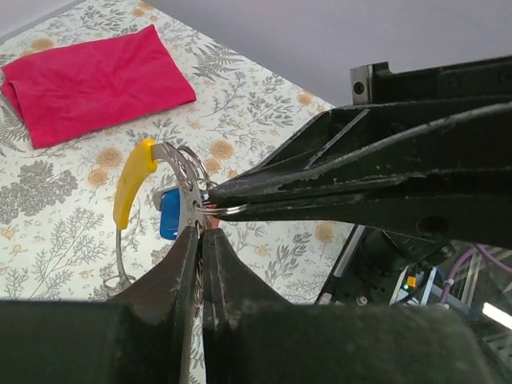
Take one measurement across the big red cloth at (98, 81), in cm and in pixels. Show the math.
Physical span ≈ 29.3 cm
Edge pixels: (15, 108), (172, 58)
Apparent span = sqrt((172 - 15)^2 + (108 - 58)^2) = 165 px
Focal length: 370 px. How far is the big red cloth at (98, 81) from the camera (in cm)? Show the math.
Depth = focal length * physical span / apparent span = 370 * 29.3 / 165 = 65.7 cm
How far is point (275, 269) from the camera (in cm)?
51.5
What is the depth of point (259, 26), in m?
0.763
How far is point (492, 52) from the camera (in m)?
0.565
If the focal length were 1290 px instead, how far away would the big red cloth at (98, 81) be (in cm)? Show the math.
Depth = focal length * physical span / apparent span = 1290 * 29.3 / 165 = 229.1 cm
